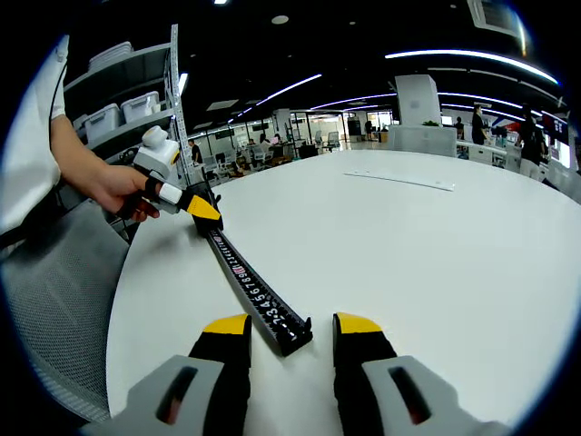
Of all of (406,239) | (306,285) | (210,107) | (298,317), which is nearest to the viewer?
(298,317)

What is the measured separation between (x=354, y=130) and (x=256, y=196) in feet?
19.346

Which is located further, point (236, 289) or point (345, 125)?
point (345, 125)

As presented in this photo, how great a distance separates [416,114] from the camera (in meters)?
3.675

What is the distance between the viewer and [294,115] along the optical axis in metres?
5.384

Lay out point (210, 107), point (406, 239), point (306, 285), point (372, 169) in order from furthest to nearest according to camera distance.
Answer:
1. point (210, 107)
2. point (372, 169)
3. point (406, 239)
4. point (306, 285)

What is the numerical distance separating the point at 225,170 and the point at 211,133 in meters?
1.537

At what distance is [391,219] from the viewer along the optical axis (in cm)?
24.0

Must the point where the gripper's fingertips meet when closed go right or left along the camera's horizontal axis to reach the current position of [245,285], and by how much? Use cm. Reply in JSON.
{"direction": "left", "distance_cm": 4.6}

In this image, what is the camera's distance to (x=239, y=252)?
0.233 m

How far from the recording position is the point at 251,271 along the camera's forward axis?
0.177 metres

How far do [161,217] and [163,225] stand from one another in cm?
11.5

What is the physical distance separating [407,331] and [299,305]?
0.280ft

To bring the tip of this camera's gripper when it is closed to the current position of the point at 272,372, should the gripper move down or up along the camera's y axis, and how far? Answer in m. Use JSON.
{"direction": "down", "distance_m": 0.030}

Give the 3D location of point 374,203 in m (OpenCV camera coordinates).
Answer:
(0.133, -0.034, 0.296)

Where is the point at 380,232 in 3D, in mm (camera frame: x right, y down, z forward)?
(106, 9, 217)

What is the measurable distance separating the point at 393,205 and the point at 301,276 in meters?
0.199

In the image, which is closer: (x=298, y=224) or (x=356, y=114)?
(x=298, y=224)

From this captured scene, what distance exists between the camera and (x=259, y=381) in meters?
0.088

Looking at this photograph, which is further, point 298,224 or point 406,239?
point 298,224

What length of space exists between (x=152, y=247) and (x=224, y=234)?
0.553ft

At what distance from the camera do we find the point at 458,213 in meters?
0.213

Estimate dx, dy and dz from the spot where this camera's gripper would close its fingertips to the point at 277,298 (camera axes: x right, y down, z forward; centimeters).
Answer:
(-1.6, -0.6, 1.1)

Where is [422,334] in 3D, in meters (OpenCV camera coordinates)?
(0.087, 0.074, 0.091)

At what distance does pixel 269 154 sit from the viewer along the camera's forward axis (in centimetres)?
534.3

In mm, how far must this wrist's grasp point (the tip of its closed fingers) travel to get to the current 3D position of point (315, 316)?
15

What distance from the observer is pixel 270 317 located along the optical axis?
12.0 centimetres
